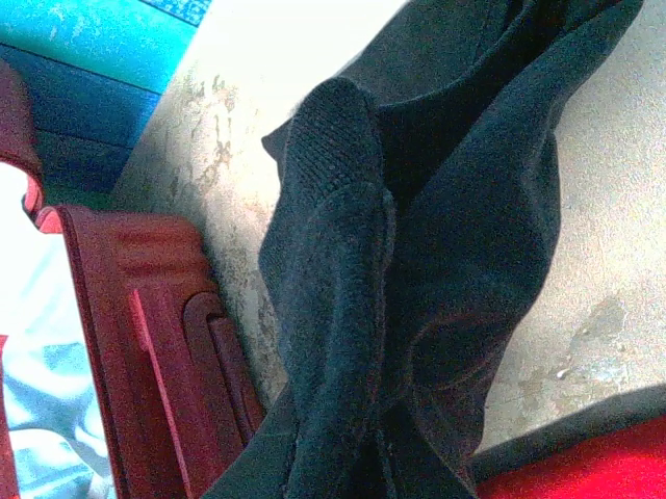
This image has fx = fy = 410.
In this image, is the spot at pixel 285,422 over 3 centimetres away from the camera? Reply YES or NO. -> YES.
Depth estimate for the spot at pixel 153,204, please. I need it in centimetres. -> 47.1 centimetres.
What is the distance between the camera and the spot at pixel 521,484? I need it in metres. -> 0.195 metres.
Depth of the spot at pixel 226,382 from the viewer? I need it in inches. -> 12.5 inches.
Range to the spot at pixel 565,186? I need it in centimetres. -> 19.5 centimetres.
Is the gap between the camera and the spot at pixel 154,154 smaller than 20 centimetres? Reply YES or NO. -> NO.
